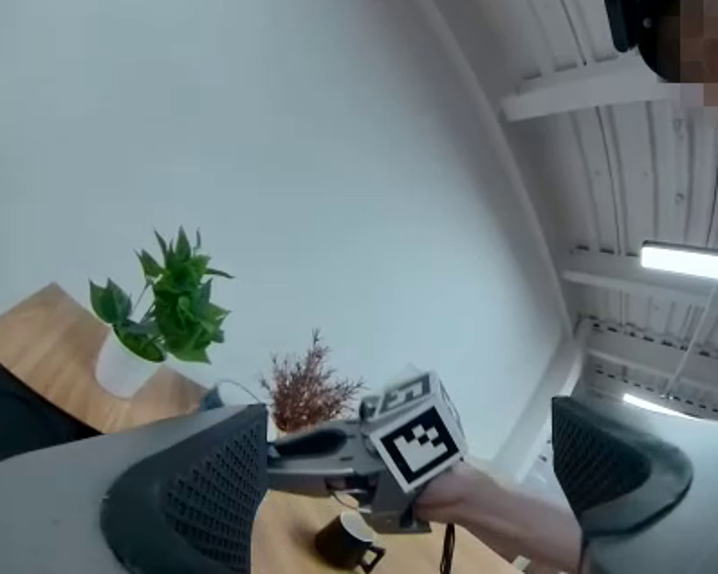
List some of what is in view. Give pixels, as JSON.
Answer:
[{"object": "dark cup", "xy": [354, 542]}]

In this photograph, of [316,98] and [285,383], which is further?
[316,98]

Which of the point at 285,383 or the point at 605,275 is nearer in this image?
the point at 285,383

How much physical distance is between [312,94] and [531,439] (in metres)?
3.378

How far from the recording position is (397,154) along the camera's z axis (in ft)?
3.975

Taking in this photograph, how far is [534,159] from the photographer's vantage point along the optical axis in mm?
1526

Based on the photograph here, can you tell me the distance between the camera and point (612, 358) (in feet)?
7.721

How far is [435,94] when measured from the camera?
1.209m

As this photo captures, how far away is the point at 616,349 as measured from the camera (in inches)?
92.42

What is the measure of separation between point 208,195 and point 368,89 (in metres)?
0.838

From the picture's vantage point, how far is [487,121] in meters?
1.344

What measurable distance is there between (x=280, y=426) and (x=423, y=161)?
4.214 feet

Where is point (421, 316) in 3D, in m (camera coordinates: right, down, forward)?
(0.344, 0.171, 1.491)

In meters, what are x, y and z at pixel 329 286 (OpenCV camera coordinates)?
(-0.133, -0.003, 1.219)

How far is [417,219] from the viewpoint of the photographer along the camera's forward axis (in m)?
1.343

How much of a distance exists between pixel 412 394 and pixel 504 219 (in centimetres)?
178.7

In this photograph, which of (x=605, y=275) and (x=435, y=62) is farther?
(x=605, y=275)

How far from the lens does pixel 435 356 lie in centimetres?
161.3
